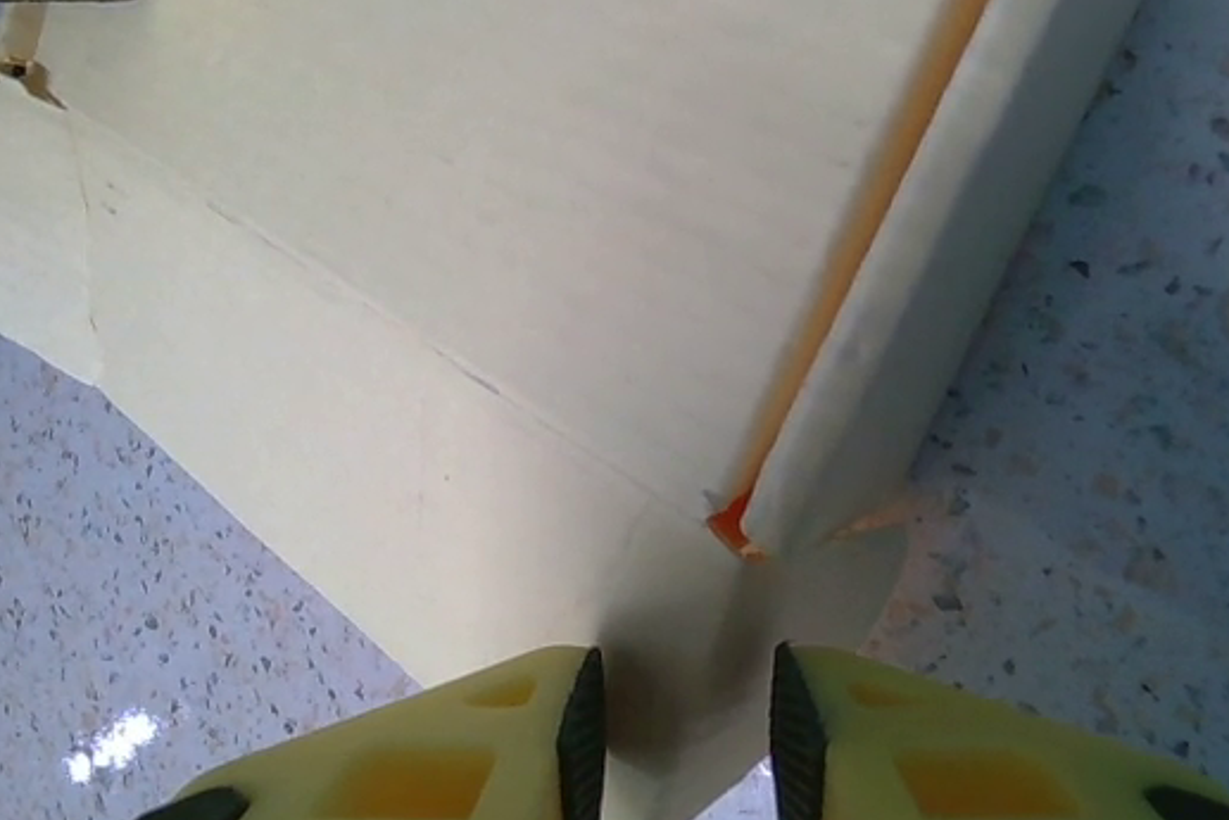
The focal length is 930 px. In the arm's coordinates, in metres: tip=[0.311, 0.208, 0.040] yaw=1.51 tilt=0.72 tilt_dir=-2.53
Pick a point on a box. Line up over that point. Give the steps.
Box: at (528, 77)
Where the gripper would land: (687, 692)
Offset right in the picture: about -0.012 m
Offset up in the picture: about 0.063 m
Picture right, in the arm's axes = (cos(yaw), sin(yaw)) = (cos(1.51), sin(1.51)) = (0.061, 0.998)
Picture up, in the arm's axes = (-sin(yaw), cos(yaw)) = (-0.998, 0.061)
Move = offset right * picture right + offset up * picture up = -0.012 * (0.061, 0.998) + 0.063 * (-0.998, 0.061) = (-0.064, -0.008) m
Target = tip + move = (0.311, 0.208) + (-0.064, -0.008) = (0.247, 0.200) m
Length of the move = sqrt((-0.064)^2 + (-0.008)^2) = 0.064 m
Already lined up (within 0.02 m)? 0.064 >= 0.02, so no
